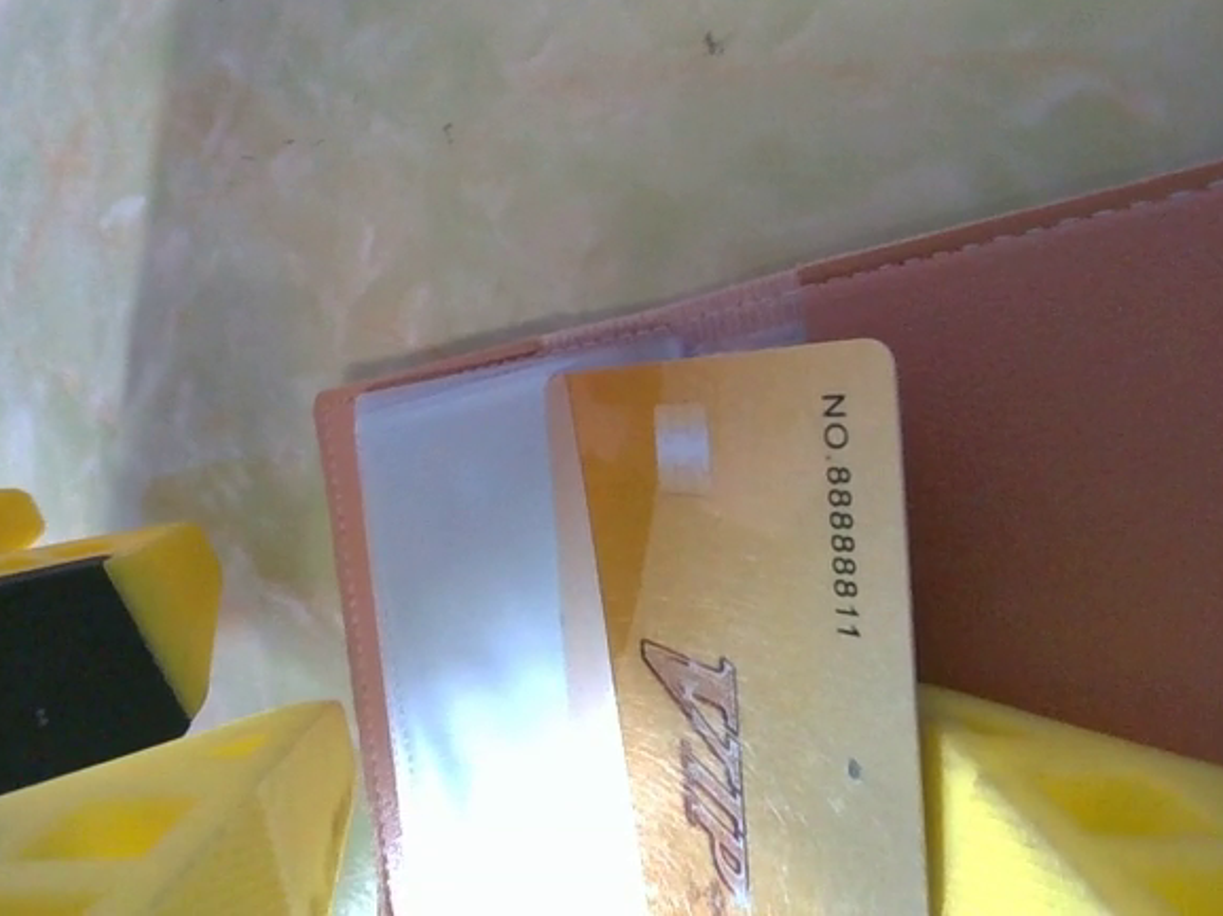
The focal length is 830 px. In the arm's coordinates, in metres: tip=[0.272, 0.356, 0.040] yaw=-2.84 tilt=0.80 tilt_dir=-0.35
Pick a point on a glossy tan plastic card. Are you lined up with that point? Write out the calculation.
Glossy tan plastic card: at (733, 493)
Spot straight below the gripper: (623, 726)
Error right in the image: about 0.018 m
Error up in the image: about 0.028 m
Image right, in the arm's axes = (cos(yaw), sin(yaw)) = (cos(-2.84), sin(-2.84)) = (-0.955, -0.297)
Image up, in the arm's axes = (-sin(yaw), cos(yaw)) = (0.297, -0.955)
Move = error right * image right + error up * image up = 0.018 * (-0.955, -0.297) + 0.028 * (0.297, -0.955) = (-0.009, -0.032) m
Target = tip + move = (0.272, 0.356) + (-0.009, -0.032) = (0.263, 0.324) m
Length of the move = sqrt((-0.009)^2 + (-0.032)^2) = 0.033 m
Lined up (within 0.02 m)? 0.033 >= 0.02, so no
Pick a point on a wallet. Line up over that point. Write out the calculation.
Wallet: at (1078, 343)
Spot straight below the gripper: (623, 726)
Error right in the image: about 0.044 m
Error up in the image: about 0.042 m
Image right, in the arm's axes = (cos(yaw), sin(yaw)) = (cos(-2.84), sin(-2.84)) = (-0.955, -0.297)
Image up, in the arm's axes = (-sin(yaw), cos(yaw)) = (0.297, -0.955)
Move = error right * image right + error up * image up = 0.044 * (-0.955, -0.297) + 0.042 * (0.297, -0.955) = (-0.030, -0.053) m
Target = tip + move = (0.272, 0.356) + (-0.030, -0.053) = (0.242, 0.303) m
Length of the move = sqrt((-0.030)^2 + (-0.053)^2) = 0.061 m
Lined up to begin with (within 0.02 m)? 0.061 >= 0.02, so no
